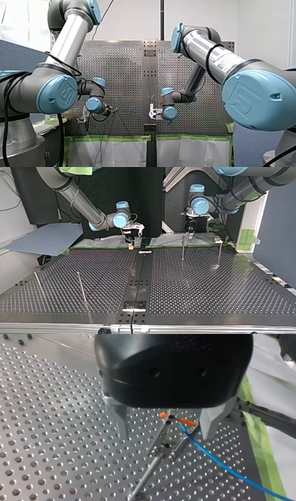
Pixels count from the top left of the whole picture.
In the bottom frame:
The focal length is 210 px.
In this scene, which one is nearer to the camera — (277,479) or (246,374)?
(277,479)

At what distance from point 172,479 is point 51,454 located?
180 mm

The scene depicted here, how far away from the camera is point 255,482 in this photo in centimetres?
38.5

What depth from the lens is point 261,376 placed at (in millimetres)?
691

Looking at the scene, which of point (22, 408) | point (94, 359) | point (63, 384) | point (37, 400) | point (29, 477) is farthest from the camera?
point (94, 359)

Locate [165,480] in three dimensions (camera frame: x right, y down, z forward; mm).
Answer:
(23, 87, 327)

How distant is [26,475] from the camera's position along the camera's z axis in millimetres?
269

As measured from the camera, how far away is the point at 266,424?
0.52 m

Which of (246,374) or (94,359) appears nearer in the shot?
(94,359)

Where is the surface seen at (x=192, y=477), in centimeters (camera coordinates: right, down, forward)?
(6.8, 8.8, 34.7)

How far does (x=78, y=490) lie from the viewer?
0.28 m

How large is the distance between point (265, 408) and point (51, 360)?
52.7cm

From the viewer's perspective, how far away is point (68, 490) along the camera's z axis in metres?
0.27

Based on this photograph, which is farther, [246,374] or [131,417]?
[246,374]

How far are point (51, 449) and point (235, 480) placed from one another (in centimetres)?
30.3

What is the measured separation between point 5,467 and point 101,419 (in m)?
0.15

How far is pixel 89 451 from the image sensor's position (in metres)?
0.32

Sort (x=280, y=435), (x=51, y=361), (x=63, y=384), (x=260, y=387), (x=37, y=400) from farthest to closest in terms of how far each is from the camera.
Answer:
(x=260, y=387) → (x=280, y=435) → (x=51, y=361) → (x=63, y=384) → (x=37, y=400)

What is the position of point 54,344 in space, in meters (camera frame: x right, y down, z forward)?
(-0.204, -0.171, 0.455)

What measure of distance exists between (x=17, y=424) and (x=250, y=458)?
1.355ft

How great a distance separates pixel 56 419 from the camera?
1.101 ft

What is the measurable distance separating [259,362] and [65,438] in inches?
29.13

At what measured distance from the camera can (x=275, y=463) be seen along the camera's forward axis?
1.427 feet
